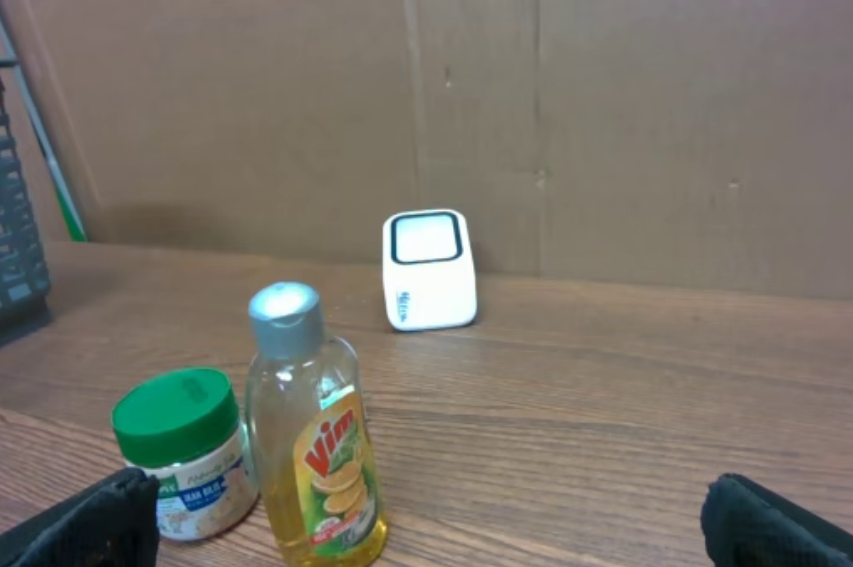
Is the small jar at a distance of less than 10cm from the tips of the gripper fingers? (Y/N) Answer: N
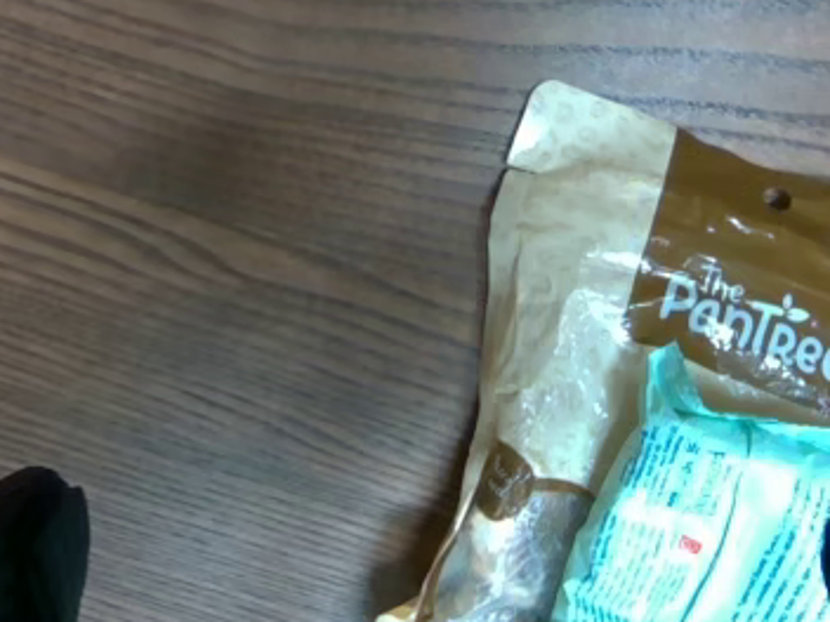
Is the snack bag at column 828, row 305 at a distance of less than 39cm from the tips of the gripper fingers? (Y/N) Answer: Y
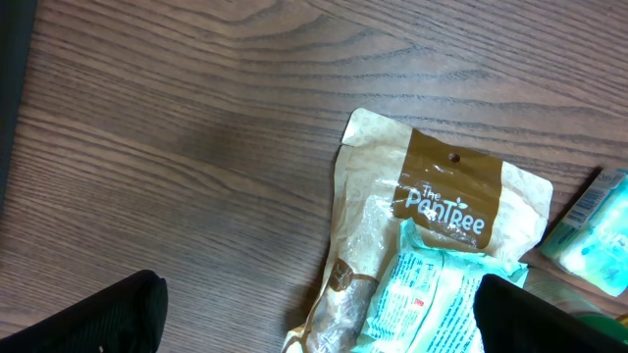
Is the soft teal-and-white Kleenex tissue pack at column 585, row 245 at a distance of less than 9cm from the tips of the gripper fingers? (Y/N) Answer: N
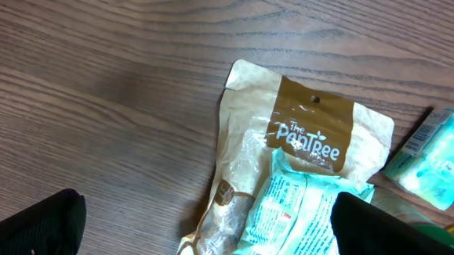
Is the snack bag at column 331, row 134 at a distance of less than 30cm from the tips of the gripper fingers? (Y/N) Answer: Y
